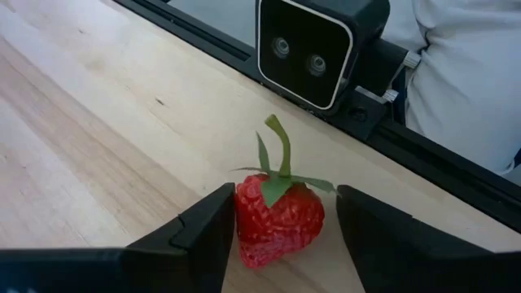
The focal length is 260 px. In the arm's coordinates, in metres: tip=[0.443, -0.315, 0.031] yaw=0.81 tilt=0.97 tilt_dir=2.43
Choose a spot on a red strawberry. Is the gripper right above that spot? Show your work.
Red strawberry: pixel (277, 216)
Going straight down, the gripper lands at: (287, 194)
Gap right in the image ≈ -0.004 m
Gap up in the image ≈ -0.016 m
Image right, in the arm's axes = (cos(yaw), sin(yaw)) = (cos(0.81), sin(0.81)) = (0.689, 0.724)
Image up, in the arm's axes = (-sin(yaw), cos(yaw)) = (-0.724, 0.689)
Move = gap right × image right + gap up × image up = -0.004 × (0.689, 0.724) + (-0.016) × (-0.724, 0.689) = (0.009, -0.014) m
New position = tip + move = (0.443, -0.315) + (0.009, -0.014) = (0.452, -0.329) m
Length of the move = √(0.009² + (-0.014)²) = 0.017 m
Lined up (within 0.02 m)? 0.017 < 0.02, so yes
